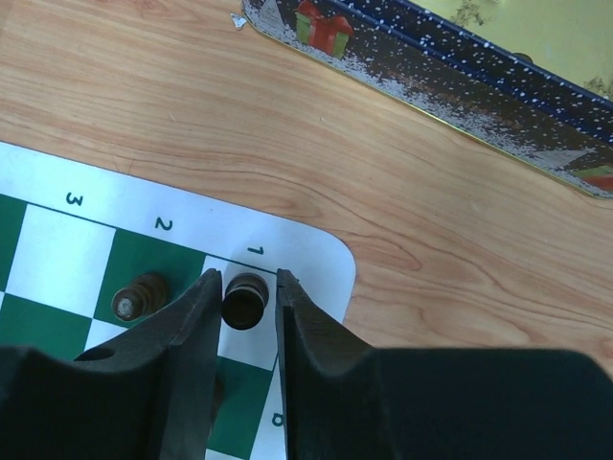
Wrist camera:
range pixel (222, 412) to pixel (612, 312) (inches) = 6.2
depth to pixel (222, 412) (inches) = 6.3
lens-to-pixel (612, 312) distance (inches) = 6.8
